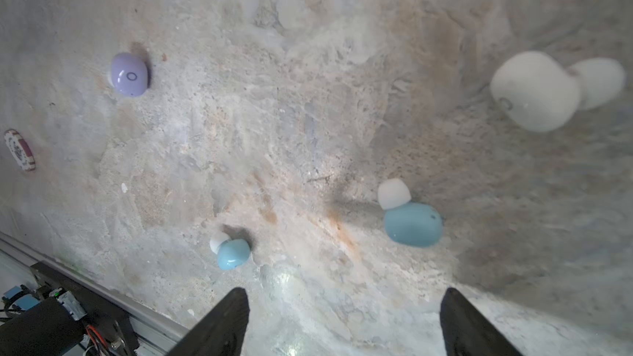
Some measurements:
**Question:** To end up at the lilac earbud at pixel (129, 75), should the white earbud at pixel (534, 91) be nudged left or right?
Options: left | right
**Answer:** left

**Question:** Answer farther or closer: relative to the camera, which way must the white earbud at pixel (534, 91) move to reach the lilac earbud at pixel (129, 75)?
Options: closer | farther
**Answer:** farther

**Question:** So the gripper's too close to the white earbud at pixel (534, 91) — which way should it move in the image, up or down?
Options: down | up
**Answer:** down

